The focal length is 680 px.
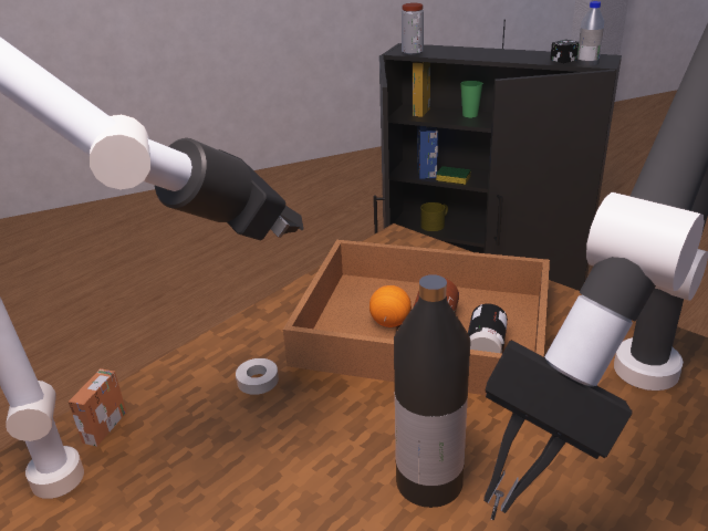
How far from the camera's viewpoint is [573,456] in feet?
3.05

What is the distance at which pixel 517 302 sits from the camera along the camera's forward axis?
124.4 centimetres

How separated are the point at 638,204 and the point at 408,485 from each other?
0.45m

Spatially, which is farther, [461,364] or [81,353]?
[81,353]

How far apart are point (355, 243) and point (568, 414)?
2.381 ft

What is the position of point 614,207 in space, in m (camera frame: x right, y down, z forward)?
(0.237, -0.053, 0.622)

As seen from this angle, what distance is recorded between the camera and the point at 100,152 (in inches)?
23.49

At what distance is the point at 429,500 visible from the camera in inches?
33.86

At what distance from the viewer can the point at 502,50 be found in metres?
2.22

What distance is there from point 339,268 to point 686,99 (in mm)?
746

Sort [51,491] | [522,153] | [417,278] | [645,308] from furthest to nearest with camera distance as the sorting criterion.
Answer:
[522,153]
[417,278]
[645,308]
[51,491]

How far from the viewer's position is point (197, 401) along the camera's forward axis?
41.66 inches

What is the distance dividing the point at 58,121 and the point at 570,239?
1900mm

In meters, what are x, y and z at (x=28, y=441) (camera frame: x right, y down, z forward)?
(-0.415, 0.225, 0.870)

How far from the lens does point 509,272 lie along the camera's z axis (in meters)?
1.25

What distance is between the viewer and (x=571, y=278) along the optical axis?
91.21 inches

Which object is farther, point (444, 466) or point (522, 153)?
point (522, 153)

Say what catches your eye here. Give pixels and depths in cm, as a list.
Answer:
- bottle (430,398): 77.3 cm
- box (97,407): 97.3 cm
- jar (488,329): 108.1 cm
